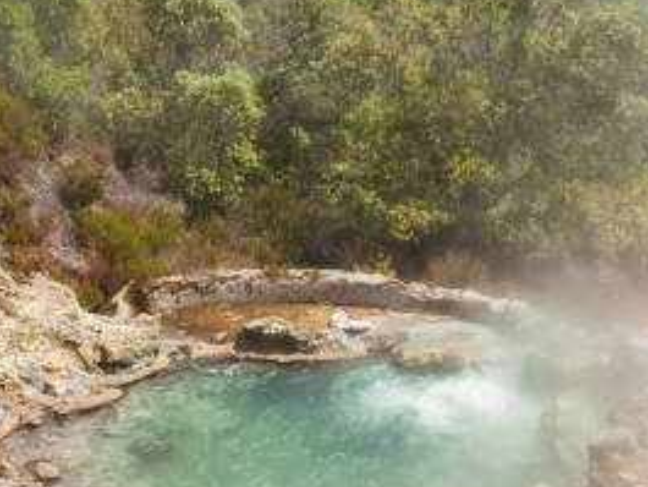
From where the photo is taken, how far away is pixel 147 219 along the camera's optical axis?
19930mm

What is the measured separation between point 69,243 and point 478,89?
9618 millimetres

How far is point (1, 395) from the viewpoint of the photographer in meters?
14.0

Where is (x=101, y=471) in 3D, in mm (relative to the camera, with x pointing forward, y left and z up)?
(12553, 3145, -3237)

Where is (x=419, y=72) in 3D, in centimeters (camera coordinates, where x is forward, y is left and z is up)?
(2035, -223, 395)

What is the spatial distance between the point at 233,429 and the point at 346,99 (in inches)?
402

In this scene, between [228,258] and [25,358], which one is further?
[228,258]

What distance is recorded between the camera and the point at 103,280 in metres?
18.3

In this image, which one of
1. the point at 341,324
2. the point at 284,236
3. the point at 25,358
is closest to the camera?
the point at 25,358

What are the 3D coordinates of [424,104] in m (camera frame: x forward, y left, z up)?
(20.17, -2.32, 3.19)

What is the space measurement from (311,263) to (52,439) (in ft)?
28.7

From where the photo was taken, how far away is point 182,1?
2221 cm

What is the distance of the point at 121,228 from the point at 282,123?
6101 millimetres

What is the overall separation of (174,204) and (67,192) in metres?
2.57

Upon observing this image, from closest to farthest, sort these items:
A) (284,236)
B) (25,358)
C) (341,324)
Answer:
(25,358) < (341,324) < (284,236)

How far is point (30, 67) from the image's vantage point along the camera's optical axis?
19.6m

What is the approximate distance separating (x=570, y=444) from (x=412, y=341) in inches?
178

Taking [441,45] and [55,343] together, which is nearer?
[55,343]

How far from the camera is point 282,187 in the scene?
21.9 meters

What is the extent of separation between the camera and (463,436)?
1352 centimetres

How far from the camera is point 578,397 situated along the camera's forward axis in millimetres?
14152

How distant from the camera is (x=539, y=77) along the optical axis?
19.7 meters

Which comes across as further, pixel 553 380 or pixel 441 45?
pixel 441 45
